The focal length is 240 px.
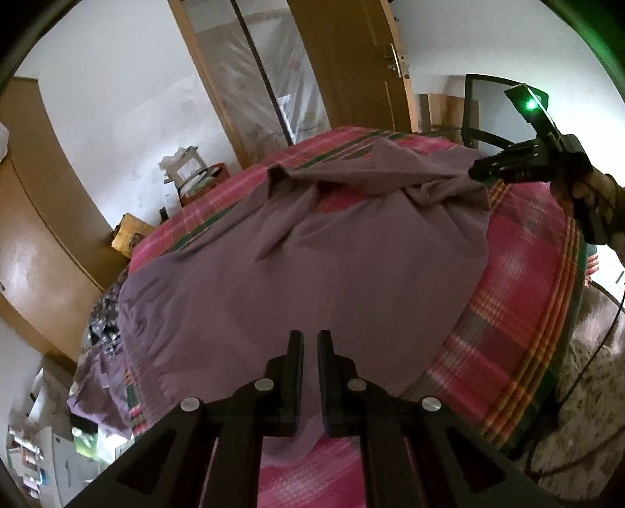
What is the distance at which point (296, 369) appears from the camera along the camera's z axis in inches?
3.64

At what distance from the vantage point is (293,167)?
0.523 metres

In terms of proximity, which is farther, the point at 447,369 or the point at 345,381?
the point at 447,369

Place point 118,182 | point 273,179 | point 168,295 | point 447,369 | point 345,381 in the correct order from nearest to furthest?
point 345,381 < point 447,369 < point 168,295 < point 273,179 < point 118,182

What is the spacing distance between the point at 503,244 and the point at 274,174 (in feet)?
1.232

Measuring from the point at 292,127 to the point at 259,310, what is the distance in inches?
72.38

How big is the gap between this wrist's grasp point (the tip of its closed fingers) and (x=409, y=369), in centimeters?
10.0

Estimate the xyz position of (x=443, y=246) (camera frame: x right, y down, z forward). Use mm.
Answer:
(147, -31, 234)

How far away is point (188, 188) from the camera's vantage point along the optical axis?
1.145 m

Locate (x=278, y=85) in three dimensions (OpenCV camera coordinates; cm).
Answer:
(-23.2, -141.6, 136.8)

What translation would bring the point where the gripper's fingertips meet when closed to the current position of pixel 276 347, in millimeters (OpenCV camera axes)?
(-30, 32, 81)

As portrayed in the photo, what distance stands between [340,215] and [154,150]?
4.507 feet

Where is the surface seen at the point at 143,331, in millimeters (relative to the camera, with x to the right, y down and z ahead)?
(-228, 77, 264)

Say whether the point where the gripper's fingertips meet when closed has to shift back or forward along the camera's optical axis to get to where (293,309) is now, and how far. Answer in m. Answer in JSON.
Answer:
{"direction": "forward", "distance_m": 0.104}

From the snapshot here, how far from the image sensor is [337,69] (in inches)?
43.61

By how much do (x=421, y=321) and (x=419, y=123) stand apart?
1.461m

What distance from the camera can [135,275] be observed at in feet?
1.015

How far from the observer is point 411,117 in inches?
33.49

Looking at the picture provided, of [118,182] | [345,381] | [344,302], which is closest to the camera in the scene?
[345,381]

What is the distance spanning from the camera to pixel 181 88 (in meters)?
0.907

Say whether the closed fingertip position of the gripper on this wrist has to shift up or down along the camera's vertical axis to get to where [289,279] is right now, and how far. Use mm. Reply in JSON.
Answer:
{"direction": "up", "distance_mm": 29}

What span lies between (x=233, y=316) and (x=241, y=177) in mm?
465

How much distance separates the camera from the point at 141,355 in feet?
0.772

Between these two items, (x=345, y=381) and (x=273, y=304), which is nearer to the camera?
(x=345, y=381)

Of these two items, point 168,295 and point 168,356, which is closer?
point 168,356

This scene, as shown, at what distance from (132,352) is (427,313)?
34.7cm

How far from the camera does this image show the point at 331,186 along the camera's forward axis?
38.0 centimetres
